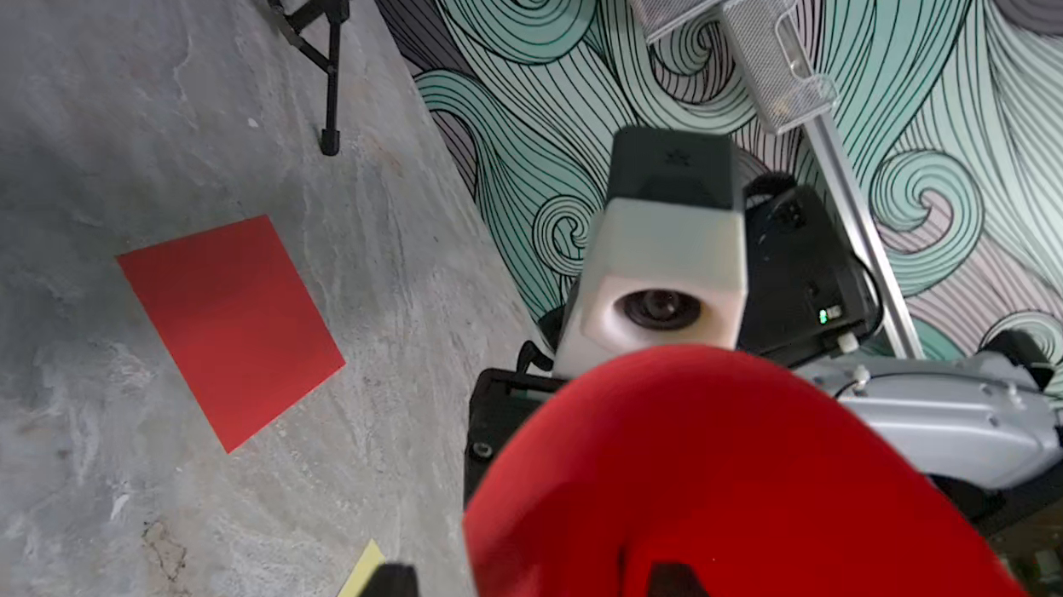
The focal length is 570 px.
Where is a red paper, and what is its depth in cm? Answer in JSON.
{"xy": [221, 290], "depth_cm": 36.6}
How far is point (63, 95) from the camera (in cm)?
32.3
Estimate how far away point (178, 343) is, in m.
0.33
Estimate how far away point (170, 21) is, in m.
0.41
